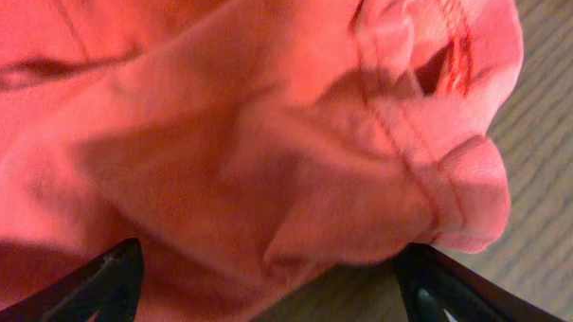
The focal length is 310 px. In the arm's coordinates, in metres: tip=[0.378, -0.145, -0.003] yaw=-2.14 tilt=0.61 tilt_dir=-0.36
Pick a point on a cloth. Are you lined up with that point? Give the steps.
Cloth: at (237, 121)
Going straight down, the gripper lands at: (267, 261)
Offset right in the picture ≈ -0.010 m
Offset up in the picture ≈ 0.046 m
Picture right, in the arm's axes = (cos(yaw), sin(yaw)) = (cos(-2.14), sin(-2.14)) = (-0.539, -0.842)
Picture up, in the arm's axes = (-sin(yaw), cos(yaw)) = (0.842, -0.539)
Move = offset right · picture right + offset up · picture up = -0.010 · (-0.539, -0.842) + 0.046 · (0.842, -0.539) = (0.044, -0.016) m
Goal = tip + move = (0.378, -0.145) + (0.044, -0.016) = (0.422, -0.161) m
Length of the move = √(0.044² + (-0.016)²) = 0.047 m
Lined up (within 0.02 m)? 0.047 ≥ 0.02, so no
